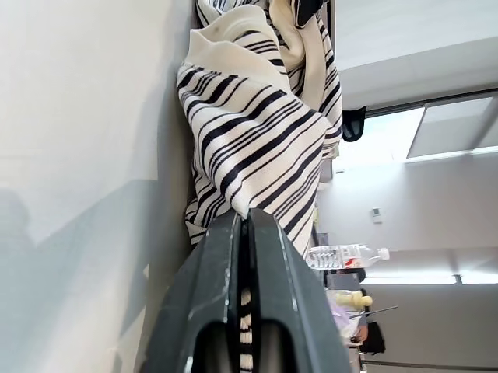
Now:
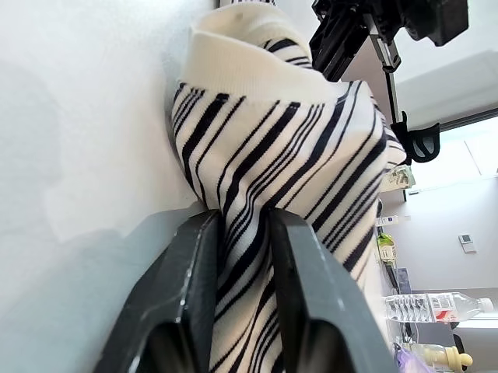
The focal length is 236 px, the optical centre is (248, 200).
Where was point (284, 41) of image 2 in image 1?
moved
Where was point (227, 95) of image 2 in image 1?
moved
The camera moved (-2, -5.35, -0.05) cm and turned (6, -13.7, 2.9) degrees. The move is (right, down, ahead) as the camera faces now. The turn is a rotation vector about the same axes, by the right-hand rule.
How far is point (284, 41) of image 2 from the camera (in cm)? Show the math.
Match in image 1: it moved, so can't triangulate
Depth by eye ≈ 9.6 cm
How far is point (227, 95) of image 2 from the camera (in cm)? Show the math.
Match in image 1: it moved, so can't triangulate
Depth by eye ≈ 9.0 cm
